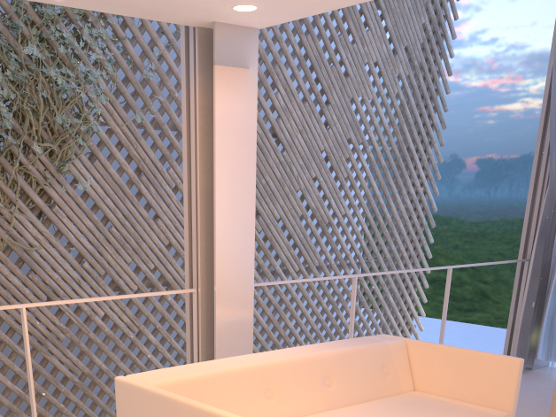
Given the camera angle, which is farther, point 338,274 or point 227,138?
point 338,274

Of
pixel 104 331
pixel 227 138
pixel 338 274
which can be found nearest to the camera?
pixel 227 138

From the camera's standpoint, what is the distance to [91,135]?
3888 millimetres

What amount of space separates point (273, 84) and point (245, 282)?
8.70ft

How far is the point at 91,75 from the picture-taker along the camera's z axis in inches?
142

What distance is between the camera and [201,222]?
2323 millimetres

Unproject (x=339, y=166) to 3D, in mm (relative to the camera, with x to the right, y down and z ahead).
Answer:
(391, -237, 5253)

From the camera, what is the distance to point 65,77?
358cm

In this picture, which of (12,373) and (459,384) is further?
(12,373)

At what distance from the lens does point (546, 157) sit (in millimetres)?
3570

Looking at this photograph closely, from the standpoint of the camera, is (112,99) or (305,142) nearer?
(112,99)

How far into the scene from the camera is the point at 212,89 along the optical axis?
2346 mm

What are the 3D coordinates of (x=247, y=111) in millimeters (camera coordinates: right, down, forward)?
(-90, -247, 2331)

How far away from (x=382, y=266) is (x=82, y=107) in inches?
106

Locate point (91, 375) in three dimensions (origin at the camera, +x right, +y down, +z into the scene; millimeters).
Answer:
(-962, 800, 3756)

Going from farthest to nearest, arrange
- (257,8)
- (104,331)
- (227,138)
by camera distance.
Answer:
1. (104,331)
2. (227,138)
3. (257,8)

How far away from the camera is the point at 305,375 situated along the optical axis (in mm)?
1985

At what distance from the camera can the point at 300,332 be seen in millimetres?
5127

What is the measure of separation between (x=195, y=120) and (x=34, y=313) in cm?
166

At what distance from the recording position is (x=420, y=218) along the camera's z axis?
19.8ft

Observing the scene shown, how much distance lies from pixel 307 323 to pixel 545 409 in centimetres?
249

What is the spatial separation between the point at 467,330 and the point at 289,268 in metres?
9.11

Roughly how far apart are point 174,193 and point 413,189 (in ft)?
7.34
